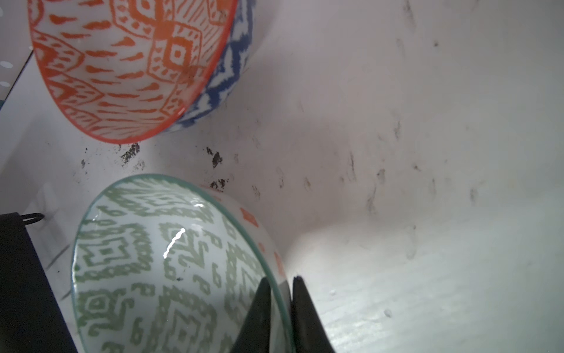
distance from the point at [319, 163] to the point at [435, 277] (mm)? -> approximately 79 millimeters
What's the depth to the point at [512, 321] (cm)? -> approximately 9.2 centimeters
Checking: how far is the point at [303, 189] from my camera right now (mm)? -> approximately 118 millimeters
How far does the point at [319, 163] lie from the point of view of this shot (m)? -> approximately 0.114 meters
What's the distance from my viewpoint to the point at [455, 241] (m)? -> approximately 0.096 meters
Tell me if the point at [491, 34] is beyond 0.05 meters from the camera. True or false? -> true
